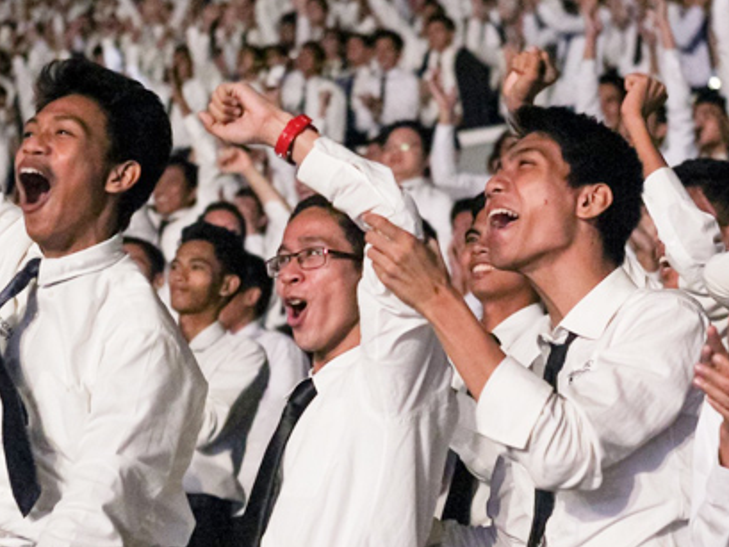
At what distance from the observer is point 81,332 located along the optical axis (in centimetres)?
288

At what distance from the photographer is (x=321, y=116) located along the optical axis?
9.46 m

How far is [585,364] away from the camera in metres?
2.65

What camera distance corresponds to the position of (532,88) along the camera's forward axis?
316cm

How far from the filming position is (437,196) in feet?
23.0

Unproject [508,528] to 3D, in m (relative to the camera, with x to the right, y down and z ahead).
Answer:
(0.29, 0.51, 2.98)

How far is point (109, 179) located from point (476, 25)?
7.50m

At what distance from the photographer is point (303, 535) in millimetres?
2748

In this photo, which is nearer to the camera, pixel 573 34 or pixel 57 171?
pixel 57 171

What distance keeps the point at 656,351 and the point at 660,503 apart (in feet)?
0.88

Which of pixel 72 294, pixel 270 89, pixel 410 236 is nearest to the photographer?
pixel 410 236

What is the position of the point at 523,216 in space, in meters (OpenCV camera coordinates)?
(0.30, -0.11, 2.80)

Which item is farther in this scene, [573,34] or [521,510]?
[573,34]

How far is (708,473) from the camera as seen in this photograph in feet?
7.75

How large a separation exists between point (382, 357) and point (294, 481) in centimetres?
35

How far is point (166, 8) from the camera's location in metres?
13.1

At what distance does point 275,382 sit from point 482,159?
15.4 ft

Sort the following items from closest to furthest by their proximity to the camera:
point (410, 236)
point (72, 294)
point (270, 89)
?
point (410, 236)
point (72, 294)
point (270, 89)

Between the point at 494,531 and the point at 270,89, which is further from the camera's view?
the point at 270,89

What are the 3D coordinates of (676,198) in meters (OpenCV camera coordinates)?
(0.71, -0.17, 3.37)

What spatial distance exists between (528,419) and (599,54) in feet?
24.0

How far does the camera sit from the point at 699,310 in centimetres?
270

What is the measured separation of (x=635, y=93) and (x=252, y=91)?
968mm
